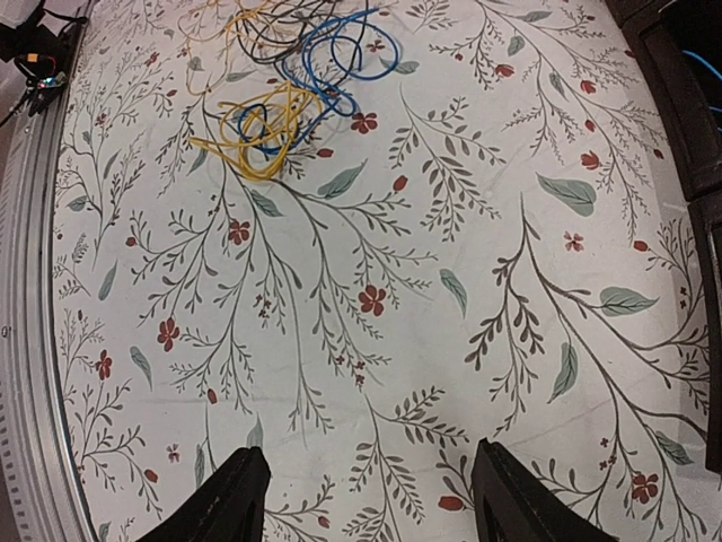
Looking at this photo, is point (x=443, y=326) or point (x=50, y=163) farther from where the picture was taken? Point (x=50, y=163).
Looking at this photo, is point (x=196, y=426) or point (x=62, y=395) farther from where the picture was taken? Point (x=62, y=395).
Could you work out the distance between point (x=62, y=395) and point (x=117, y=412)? 68 mm.
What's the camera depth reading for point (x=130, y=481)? 183 mm.
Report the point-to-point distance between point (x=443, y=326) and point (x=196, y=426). 140 mm.
